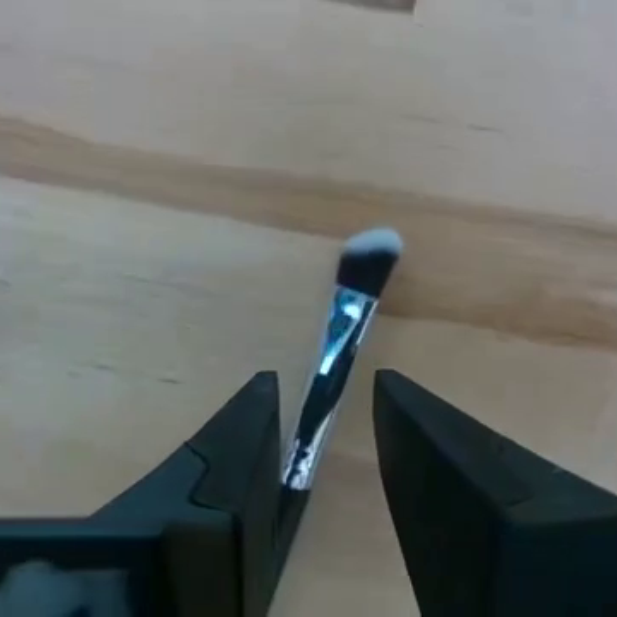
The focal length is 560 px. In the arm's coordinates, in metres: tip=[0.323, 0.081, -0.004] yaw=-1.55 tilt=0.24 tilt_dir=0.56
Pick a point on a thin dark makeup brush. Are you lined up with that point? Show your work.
Thin dark makeup brush: pixel (341, 335)
Where the gripper would land: (338, 388)
Gap right in the image ≈ 0.000 m
Gap up in the image ≈ 0.011 m
Image right, in the arm's axes = (cos(yaw), sin(yaw)) = (cos(-1.55), sin(-1.55)) = (0.021, -1.000)
Image up, in the arm's axes = (-sin(yaw), cos(yaw)) = (1.000, 0.021)
Move = gap right × image right + gap up × image up = 0.000 × (0.021, -1.000) + 0.011 × (1.000, 0.021) = (0.011, 0.000) m
Target = tip + move = (0.323, 0.081) + (0.011, 0.000) = (0.334, 0.081) m
Distance to move = √(0.011² + 0.000²) = 0.011 m
Lined up (within 0.02 m)? 0.011 < 0.02, so yes
